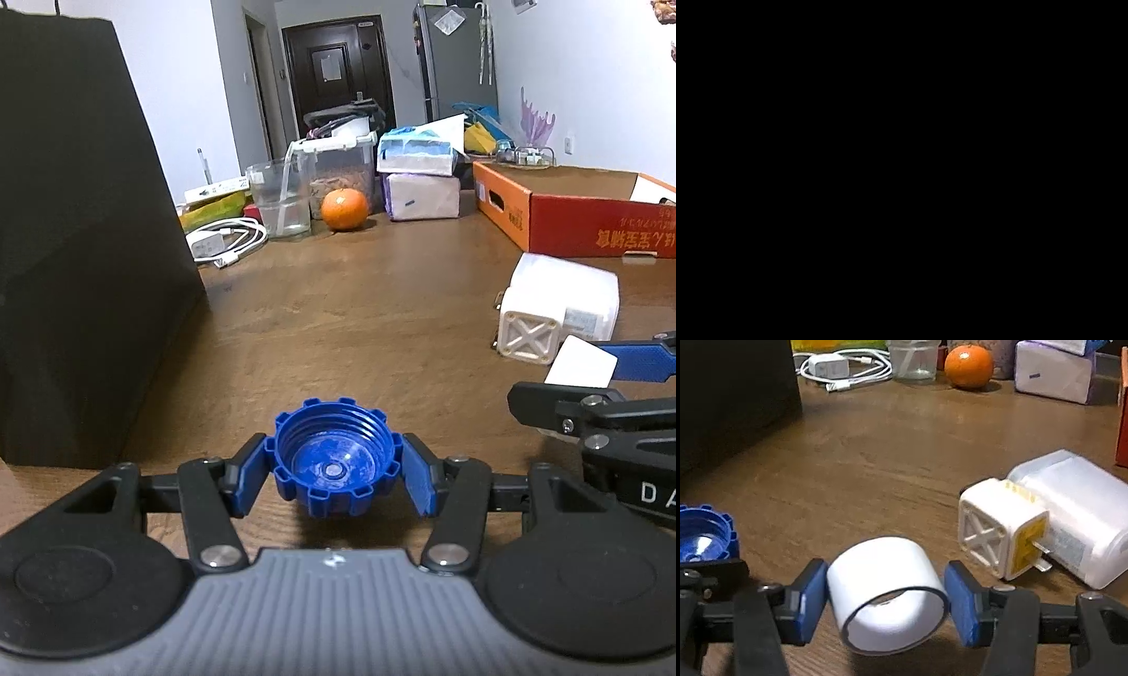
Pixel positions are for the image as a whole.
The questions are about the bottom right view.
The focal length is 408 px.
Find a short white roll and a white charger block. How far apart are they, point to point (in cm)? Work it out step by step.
Short white roll: pixel (886, 587), depth ≈ 11.7 cm
White charger block: pixel (1001, 527), depth ≈ 19.9 cm
Difference in the image plane ≈ 5.8 cm
Depth difference = 19.9 − 11.7 = 8.2 cm
Total distance = √(difference in the image plane² + depth difference²) = √(5.8² + 8.2²) = 10.0 cm
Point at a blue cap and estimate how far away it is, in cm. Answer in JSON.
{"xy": [687, 543], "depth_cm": 19.6}
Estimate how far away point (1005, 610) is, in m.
0.09
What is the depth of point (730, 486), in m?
0.32
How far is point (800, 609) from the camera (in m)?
0.10
